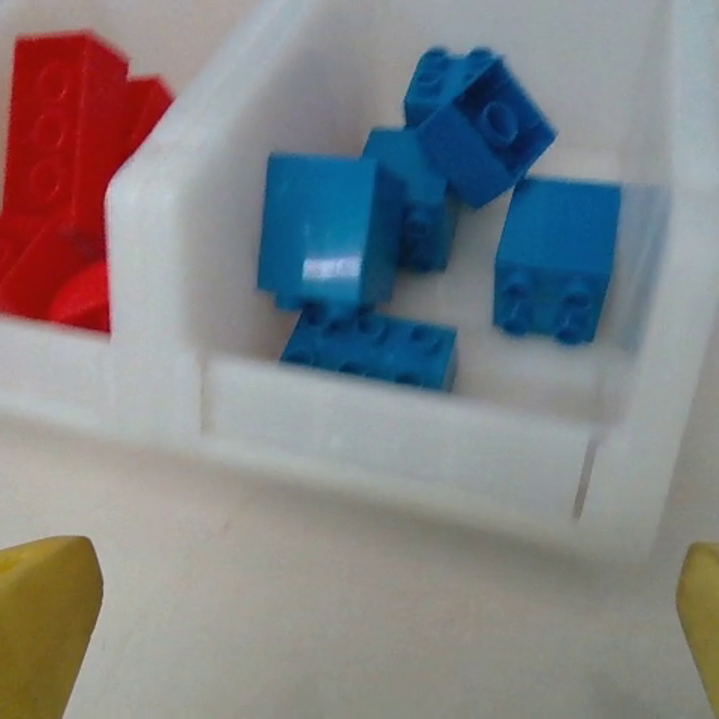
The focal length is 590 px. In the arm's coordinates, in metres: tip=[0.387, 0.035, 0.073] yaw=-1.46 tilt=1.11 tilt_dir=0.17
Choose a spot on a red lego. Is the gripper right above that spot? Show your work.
Red lego: pixel (65, 134)
Spot straight below the gripper: (421, 645)
Error right in the image ≈ -0.108 m
Error up in the image ≈ 0.142 m
Image right, in the arm's axes = (cos(yaw), sin(yaw)) = (cos(-1.46), sin(-1.46)) = (0.111, -0.994)
Image up, in the arm's axes = (-sin(yaw), cos(yaw)) = (0.994, 0.111)
Move = error right × image right + error up × image up = -0.108 × (0.111, -0.994) + 0.142 × (0.994, 0.111) = (0.129, 0.123) m
Goal = tip + move = (0.387, 0.035) + (0.129, 0.123) = (0.516, 0.158) m
Length of the move = √(0.129² + 0.123²) = 0.178 m
Lined up (within 0.02 m)? 0.178 ≥ 0.02, so no
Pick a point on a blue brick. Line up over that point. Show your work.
Blue brick: pixel (331, 208)
Spot straight below the gripper: (421, 645)
Error right in the image ≈ -0.017 m
Error up in the image ≈ 0.095 m
Image right, in the arm's axes = (cos(yaw), sin(yaw)) = (cos(-1.46), sin(-1.46)) = (0.111, -0.994)
Image up, in the arm's axes = (-sin(yaw), cos(yaw)) = (0.994, 0.111)
Move = error right × image right + error up × image up = -0.017 × (0.111, -0.994) + 0.095 × (0.994, 0.111) = (0.093, 0.027) m
Goal = tip + move = (0.387, 0.035) + (0.093, 0.027) = (0.480, 0.062) m
Length of the move = √(0.093² + 0.027²) = 0.097 m
Lined up to begin with (within 0.02 m)? 0.097 ≥ 0.02, so no
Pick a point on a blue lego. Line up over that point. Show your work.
Blue lego: pixel (557, 243)
Spot straight below the gripper: (421, 645)
Error right in the image ≈ 0.044 m
Error up in the image ≈ 0.096 m
Image right, in the arm's axes = (cos(yaw), sin(yaw)) = (cos(-1.46), sin(-1.46)) = (0.111, -0.994)
Image up, in the arm's axes = (-sin(yaw), cos(yaw)) = (0.994, 0.111)
Move = error right × image right + error up × image up = 0.044 × (0.111, -0.994) + 0.096 × (0.994, 0.111) = (0.100, -0.033) m
Goal = tip + move = (0.387, 0.035) + (0.100, -0.033) = (0.487, 0.002) m
Length of the move = √(0.100² + (-0.033)²) = 0.105 m
Lined up to begin with (within 0.02 m)? 0.105 ≥ 0.02, so no
